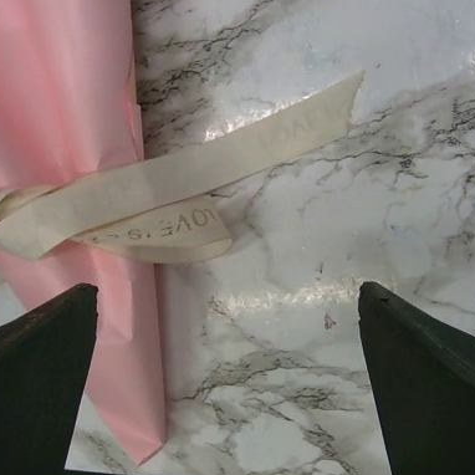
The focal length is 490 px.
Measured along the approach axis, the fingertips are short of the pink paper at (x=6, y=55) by 150 mm.
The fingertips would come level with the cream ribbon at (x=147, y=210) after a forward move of 85 mm.
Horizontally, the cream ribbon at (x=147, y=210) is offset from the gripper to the left.
